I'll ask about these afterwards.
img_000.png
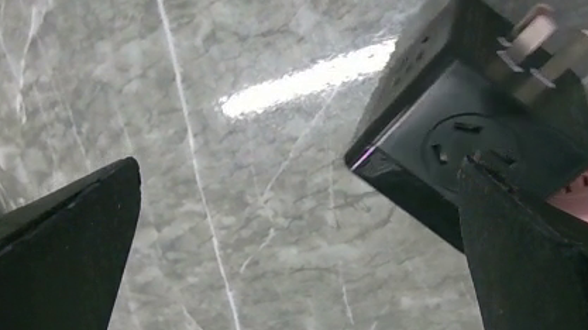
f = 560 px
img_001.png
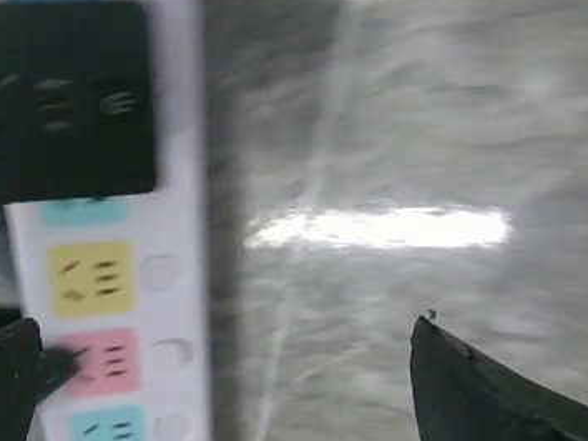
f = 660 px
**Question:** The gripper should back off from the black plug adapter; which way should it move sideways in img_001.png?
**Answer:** right

